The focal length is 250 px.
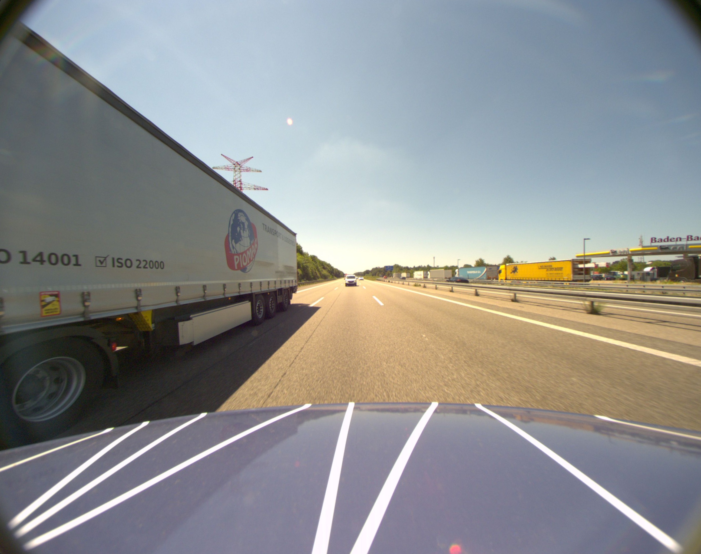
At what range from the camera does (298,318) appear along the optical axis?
995cm

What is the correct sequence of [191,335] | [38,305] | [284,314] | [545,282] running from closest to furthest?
[38,305] < [191,335] < [284,314] < [545,282]

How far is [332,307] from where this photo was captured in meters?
13.1

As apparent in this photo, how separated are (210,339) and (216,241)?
218 centimetres

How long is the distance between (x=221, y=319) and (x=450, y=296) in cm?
1454

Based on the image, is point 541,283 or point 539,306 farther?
point 541,283

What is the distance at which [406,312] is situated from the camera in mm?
10649

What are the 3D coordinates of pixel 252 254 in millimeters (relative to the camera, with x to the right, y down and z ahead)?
(-3098, -787, 7662)

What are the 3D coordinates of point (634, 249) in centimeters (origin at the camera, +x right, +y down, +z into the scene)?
(4301, -463, 3752)

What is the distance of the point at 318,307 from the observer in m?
13.2

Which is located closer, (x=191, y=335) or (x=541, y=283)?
(x=191, y=335)

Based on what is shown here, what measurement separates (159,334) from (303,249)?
7706 cm

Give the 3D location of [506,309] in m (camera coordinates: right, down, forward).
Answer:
(6.61, 1.25, 10.55)

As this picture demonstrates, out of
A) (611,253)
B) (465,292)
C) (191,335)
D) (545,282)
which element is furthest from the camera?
(611,253)

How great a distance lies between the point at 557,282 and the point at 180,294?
4055 cm

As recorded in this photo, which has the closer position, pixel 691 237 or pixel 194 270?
pixel 194 270

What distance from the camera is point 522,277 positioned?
1671 inches

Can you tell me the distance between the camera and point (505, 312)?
32.1 feet

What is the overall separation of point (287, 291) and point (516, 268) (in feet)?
150

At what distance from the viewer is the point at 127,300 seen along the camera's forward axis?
10.9ft

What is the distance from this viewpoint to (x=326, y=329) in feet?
25.5

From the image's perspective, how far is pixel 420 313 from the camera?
10.3 meters

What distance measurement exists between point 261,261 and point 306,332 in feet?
9.63
